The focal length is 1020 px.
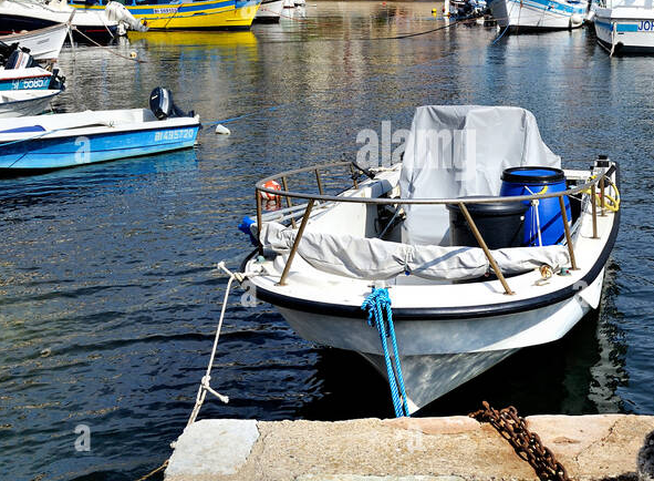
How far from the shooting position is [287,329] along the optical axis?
12.1 metres

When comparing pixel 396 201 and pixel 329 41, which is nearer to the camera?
pixel 396 201

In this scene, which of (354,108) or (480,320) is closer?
(480,320)

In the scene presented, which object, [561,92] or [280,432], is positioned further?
[561,92]

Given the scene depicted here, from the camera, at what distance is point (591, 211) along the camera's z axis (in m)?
11.2

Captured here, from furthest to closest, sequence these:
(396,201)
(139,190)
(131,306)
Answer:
(139,190), (131,306), (396,201)

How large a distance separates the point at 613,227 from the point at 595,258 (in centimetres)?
137

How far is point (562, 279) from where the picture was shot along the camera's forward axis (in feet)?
31.0

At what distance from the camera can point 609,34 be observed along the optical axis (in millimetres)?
43685

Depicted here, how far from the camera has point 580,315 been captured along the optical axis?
34.4 feet

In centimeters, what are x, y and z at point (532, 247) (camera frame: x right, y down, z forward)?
(203, 7, 994)

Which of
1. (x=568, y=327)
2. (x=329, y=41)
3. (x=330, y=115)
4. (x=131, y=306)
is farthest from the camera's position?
(x=329, y=41)

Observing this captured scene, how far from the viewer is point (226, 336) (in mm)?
11929

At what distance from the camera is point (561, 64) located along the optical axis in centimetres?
3952

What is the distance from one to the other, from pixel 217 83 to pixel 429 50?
1389 centimetres

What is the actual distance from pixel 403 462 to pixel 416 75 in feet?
103

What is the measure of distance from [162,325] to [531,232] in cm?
455

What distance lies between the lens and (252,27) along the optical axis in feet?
192

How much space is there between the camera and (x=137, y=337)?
11747mm

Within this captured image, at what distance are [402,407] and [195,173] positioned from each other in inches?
489

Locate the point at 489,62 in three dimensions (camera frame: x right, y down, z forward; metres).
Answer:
(6.57, -7.17, 40.53)

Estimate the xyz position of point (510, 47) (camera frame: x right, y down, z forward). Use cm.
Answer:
(860, -905, 4691)

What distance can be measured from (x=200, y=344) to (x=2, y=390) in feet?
7.05
